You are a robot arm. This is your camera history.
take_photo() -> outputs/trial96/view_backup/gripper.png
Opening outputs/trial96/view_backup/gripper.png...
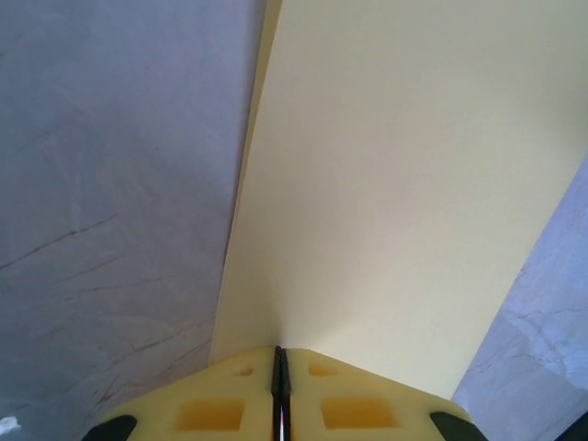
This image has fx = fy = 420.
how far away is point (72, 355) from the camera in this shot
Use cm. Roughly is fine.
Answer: 6
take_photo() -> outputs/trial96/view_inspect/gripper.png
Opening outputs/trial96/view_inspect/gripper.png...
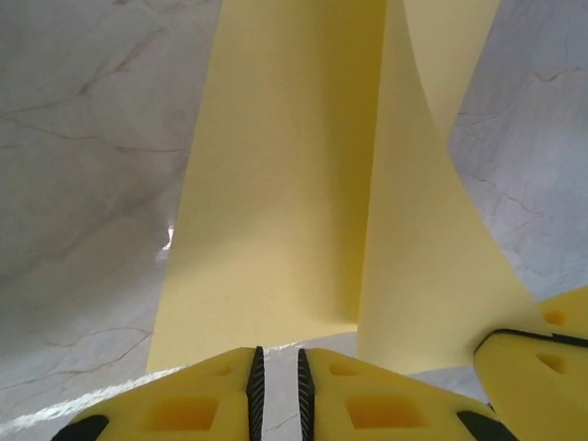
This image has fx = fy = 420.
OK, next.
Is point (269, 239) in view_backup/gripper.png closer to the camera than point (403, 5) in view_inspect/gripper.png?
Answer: Yes
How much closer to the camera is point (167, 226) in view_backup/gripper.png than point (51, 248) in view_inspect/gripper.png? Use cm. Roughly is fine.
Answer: 2
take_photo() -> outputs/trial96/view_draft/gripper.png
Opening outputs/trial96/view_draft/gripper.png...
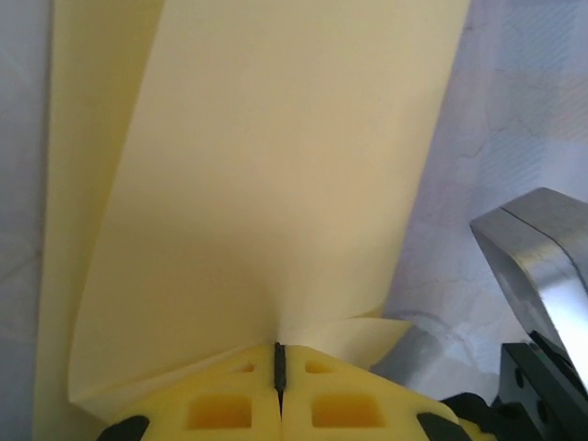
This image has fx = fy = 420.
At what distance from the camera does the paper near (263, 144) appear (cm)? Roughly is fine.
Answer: 8
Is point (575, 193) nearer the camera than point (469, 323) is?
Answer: No
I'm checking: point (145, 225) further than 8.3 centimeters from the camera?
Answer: No
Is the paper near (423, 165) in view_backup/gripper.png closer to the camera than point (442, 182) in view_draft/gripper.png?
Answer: Yes
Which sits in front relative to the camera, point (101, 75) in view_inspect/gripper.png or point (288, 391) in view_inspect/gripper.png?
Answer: point (101, 75) in view_inspect/gripper.png
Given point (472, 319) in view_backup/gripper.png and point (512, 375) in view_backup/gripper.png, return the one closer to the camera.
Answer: point (472, 319) in view_backup/gripper.png
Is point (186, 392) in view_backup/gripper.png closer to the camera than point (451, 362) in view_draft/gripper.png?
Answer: Yes
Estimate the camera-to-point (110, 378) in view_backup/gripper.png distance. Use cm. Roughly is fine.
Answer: 7
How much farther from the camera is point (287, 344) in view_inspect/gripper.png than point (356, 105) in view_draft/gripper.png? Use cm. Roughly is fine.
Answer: 6
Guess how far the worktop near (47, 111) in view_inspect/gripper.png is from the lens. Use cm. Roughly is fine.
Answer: 8
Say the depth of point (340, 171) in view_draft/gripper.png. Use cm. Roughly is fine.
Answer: 10
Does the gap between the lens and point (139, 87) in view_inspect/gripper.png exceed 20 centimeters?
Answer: No
